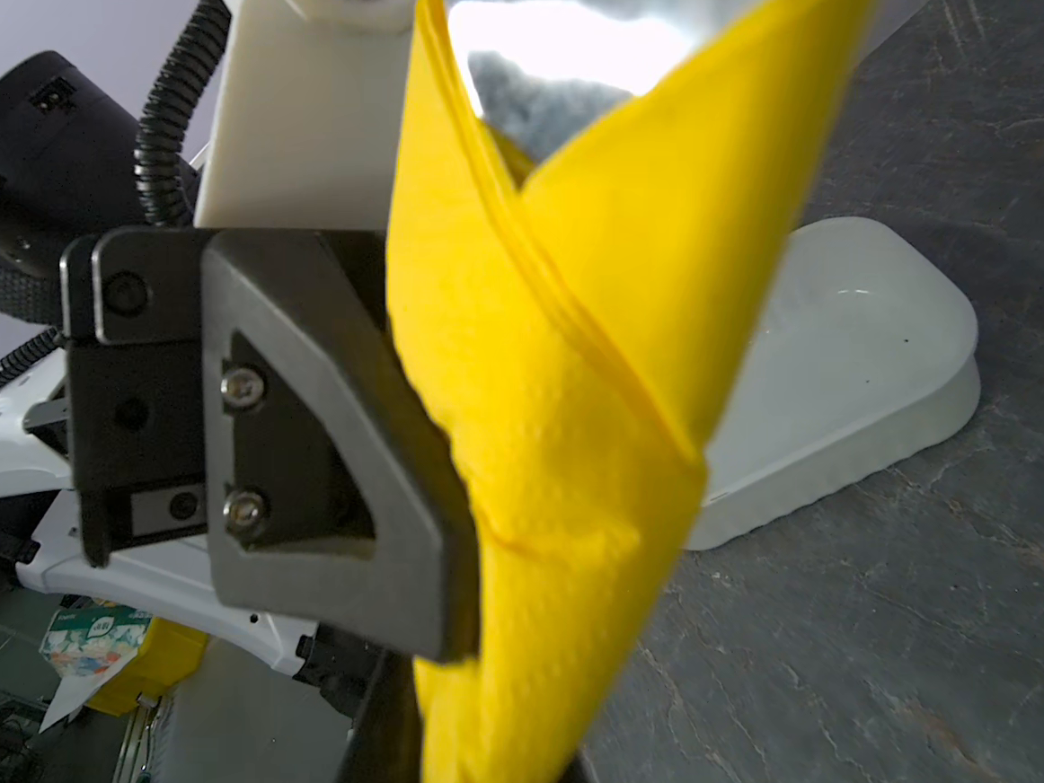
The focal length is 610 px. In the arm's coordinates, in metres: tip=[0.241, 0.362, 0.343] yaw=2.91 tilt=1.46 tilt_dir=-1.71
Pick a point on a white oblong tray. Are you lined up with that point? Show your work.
White oblong tray: pixel (862, 365)
Going straight down, the gripper lands at: (449, 651)
Error right in the image ≈ 0.101 m
Error up in the image ≈ 0.277 m
Image right, in the arm's axes = (cos(yaw), sin(yaw)) = (cos(2.91), sin(2.91)) = (-0.973, 0.230)
Image up, in the arm's axes = (-sin(yaw), cos(yaw)) = (-0.230, -0.973)
Move = error right * image right + error up * image up = 0.101 * (-0.973, 0.230) + 0.277 * (-0.230, -0.973) = (-0.162, -0.246) m
Goal = tip + move = (0.241, 0.362) + (-0.162, -0.246) = (0.079, 0.116) m
Length of the move = sqrt((-0.162)^2 + (-0.246)^2) = 0.295 m
Lined up (within 0.02 m)? 0.295 >= 0.02, so no
